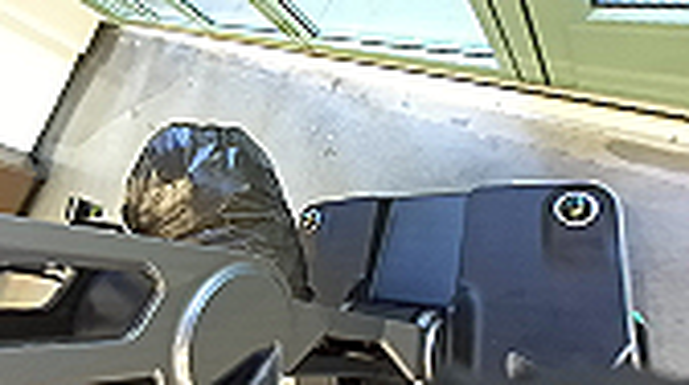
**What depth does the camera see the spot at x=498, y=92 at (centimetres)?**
101.2 centimetres

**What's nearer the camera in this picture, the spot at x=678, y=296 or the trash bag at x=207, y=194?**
the trash bag at x=207, y=194

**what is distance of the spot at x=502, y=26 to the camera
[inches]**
30.8 inches

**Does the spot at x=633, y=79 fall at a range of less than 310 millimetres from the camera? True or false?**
false

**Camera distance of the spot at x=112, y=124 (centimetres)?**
269.6 centimetres

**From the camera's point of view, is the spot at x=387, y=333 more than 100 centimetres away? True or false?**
false

